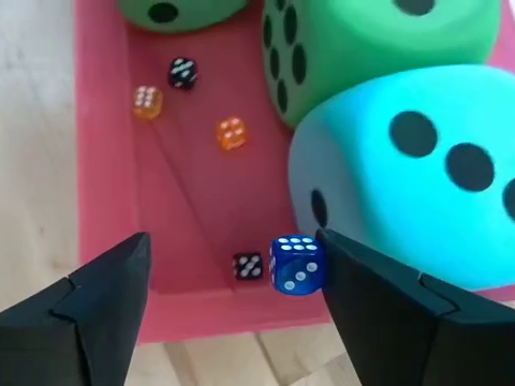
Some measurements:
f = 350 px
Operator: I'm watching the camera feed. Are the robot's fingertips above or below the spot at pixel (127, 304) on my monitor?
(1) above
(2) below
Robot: (1) above
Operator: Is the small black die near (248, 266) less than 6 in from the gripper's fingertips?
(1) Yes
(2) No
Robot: (1) Yes
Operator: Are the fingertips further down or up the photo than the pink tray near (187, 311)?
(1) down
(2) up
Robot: (2) up
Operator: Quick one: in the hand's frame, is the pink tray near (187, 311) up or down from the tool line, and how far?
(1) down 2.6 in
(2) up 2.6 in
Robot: (1) down 2.6 in
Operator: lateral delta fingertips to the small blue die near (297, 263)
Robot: Right 0.6 in
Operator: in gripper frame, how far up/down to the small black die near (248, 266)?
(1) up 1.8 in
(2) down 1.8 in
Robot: (2) down 1.8 in
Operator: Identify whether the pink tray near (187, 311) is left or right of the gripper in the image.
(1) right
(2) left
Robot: (2) left
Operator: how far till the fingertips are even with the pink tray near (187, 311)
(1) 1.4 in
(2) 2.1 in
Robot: (2) 2.1 in
